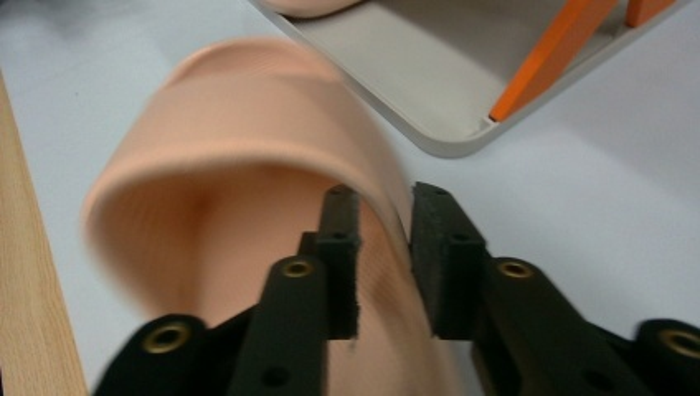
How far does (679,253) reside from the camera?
14.3 cm

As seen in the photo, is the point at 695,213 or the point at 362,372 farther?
the point at 695,213

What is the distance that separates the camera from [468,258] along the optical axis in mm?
73

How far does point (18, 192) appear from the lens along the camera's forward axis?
0.215 metres

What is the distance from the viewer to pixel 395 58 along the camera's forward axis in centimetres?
22.1

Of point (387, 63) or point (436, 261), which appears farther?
point (387, 63)

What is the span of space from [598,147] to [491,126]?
0.054 m

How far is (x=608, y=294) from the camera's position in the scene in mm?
138

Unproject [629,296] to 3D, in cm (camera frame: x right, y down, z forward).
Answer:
(10.7, 3.8, 13.6)

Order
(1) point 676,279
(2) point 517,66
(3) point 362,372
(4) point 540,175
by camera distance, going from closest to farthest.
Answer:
1. (3) point 362,372
2. (1) point 676,279
3. (4) point 540,175
4. (2) point 517,66

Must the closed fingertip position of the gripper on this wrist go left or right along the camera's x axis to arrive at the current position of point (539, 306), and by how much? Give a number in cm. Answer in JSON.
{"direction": "right", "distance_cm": 2.3}

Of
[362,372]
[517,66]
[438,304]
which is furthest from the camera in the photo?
[517,66]

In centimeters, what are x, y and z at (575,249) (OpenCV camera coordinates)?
(9.4, 2.2, 14.8)

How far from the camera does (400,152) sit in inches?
7.30

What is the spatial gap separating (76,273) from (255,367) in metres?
0.170

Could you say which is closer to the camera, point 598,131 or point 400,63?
point 598,131

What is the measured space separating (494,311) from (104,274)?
0.578 ft

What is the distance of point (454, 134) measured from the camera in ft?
0.605

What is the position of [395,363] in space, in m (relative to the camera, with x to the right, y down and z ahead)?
(0.014, 0.051, 0.109)

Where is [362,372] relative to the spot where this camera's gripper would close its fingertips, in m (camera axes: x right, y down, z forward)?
(-0.005, 0.049, 0.001)

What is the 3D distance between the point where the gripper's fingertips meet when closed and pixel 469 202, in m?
0.071

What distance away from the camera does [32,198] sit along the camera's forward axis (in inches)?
8.28

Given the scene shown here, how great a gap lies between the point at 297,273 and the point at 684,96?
22.5cm

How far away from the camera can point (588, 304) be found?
137 mm

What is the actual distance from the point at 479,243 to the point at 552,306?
1.8cm

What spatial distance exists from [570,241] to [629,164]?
0.054m

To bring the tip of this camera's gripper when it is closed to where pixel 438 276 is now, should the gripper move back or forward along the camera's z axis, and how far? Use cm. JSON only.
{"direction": "back", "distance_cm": 3.6}
